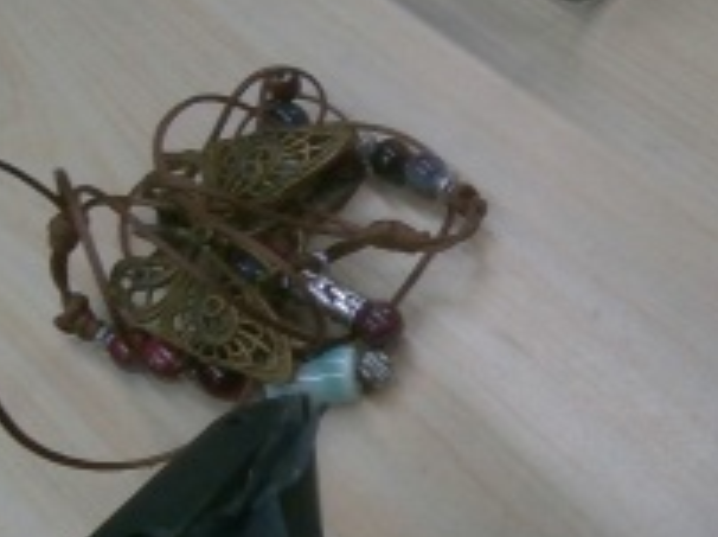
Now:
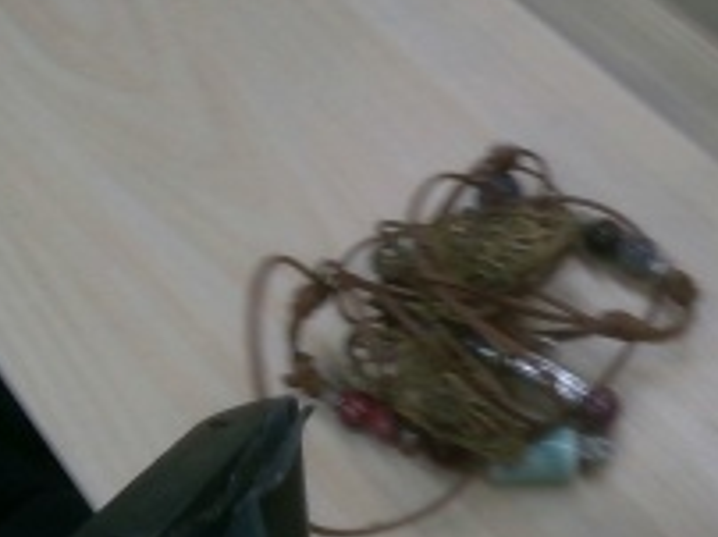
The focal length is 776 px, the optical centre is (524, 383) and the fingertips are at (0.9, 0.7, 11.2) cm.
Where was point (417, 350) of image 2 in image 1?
[185, 275]
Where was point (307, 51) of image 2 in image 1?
[102, 7]
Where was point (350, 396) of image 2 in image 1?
[123, 333]
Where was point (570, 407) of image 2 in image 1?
[345, 322]
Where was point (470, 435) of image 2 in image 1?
[239, 357]
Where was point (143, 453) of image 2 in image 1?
out of view
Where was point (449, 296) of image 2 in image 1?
[216, 218]
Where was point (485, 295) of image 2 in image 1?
[251, 212]
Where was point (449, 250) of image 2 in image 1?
[218, 173]
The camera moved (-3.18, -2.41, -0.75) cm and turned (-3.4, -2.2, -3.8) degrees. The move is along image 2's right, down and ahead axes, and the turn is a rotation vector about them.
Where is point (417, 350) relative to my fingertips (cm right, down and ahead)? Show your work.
Match in image 1: (185, 275)
Lens distortion: small
Corrected for the turn = (185, 275) rotated by (3.4, 2.2, 3.8) degrees = (226, 208)
Parallax in x = 226 − 417 = -191 px
Pixels from centre = 226 − 524 = -298 px
Depth = (focal length × move right − pixels from centre × move ahead) / parallax = (776 × (-3.18) − (-298) × (-0.75)) / (-191) = (-2467.68 − 223.5) / (-191) = -2691.18 / (-191) = 14.1 cm
Right of the camera = (x − centre x) × depth / focal length = (417 − 524) × 14.1 / 776 = -1.9 cm
Down from the camera = (y − centre y) × depth / focal length = (350 − 383) × 14.1 / 776 = -0.6 cm
From the fingertips = (right, down, depth) − fingertips = (-1.9, -0.6, 14.1) − (0.9, 0.7, 11.2) = (-2.8, -1.3, 2.9) cm
If I closed now, would that point be between the fingertips? no
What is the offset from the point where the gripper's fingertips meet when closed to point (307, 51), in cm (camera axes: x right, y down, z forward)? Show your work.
Match in image 1: (102, 7)
Lens distortion: small
Corrected for the turn = (102, 7) rotated by (3.4, 2.2, 3.8) degrees = (155, -70)
Parallax in x = 155 − 307 = -152 px
Pixels from centre = 155 − 524 = -369 px
Depth = (focal length × move right − pixels from centre × move ahead) / parallax = (776 × (-3.18) − (-369) × (-0.75)) / (-152) = (-2467.68 − 276.75) / (-152) = -2744.43 / (-152) = 18.1 cm
Right of the camera = (x − centre x) × depth / focal length = (307 − 524) × 18.1 / 776 = -5.1 cm
Down from the camera = (y − centre y) × depth / focal length = (51 − 383) × 18.1 / 776 = -7.7 cm
From the fingertips = (right, down, depth) − fingertips = (-5.1, -7.7, 18.1) − (0.9, 0.7, 11.2) = (-6.0, -8.4, 6.9) cm
If I closed now, would that point be between the fingertips? no
